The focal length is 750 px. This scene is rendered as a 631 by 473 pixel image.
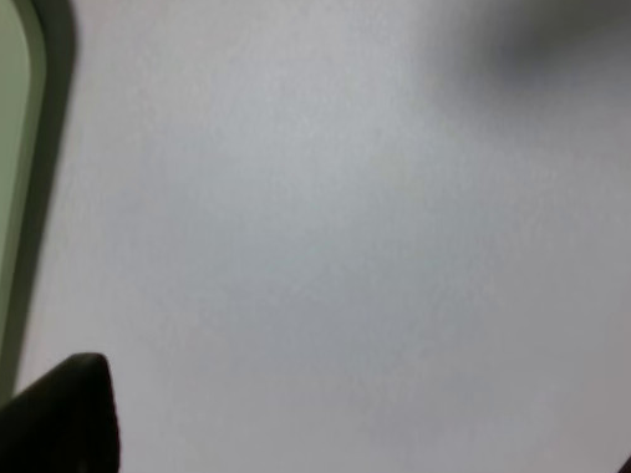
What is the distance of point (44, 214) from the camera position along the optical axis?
0.258 metres

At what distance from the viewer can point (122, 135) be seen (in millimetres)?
235

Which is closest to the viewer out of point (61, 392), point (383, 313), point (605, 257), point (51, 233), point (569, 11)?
point (61, 392)

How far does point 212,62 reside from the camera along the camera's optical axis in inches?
8.47

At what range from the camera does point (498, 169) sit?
0.203m

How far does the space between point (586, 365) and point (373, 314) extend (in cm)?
6.4

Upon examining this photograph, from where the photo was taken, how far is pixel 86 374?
3.94 inches

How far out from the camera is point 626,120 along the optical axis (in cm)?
18.7

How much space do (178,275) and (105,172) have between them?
0.134 ft

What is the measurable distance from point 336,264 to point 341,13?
76 millimetres

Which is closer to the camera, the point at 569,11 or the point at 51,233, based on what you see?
the point at 569,11

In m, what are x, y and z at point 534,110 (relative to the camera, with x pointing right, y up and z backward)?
(0.056, 0.033, -0.193)

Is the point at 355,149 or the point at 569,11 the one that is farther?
the point at 355,149

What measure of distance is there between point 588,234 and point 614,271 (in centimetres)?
1.3

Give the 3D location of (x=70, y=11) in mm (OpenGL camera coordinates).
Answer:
(-71, 65, -222)

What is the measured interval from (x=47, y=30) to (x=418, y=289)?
13.4 centimetres

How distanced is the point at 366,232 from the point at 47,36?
111 millimetres

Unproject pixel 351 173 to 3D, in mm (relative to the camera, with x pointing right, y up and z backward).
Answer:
(10, 18, -217)

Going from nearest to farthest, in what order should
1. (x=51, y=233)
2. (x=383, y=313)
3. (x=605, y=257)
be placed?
1. (x=605, y=257)
2. (x=383, y=313)
3. (x=51, y=233)

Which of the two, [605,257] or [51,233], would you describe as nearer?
[605,257]

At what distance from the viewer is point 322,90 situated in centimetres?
20.8

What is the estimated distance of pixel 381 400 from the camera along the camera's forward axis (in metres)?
0.250

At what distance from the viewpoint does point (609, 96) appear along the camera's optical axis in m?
0.186
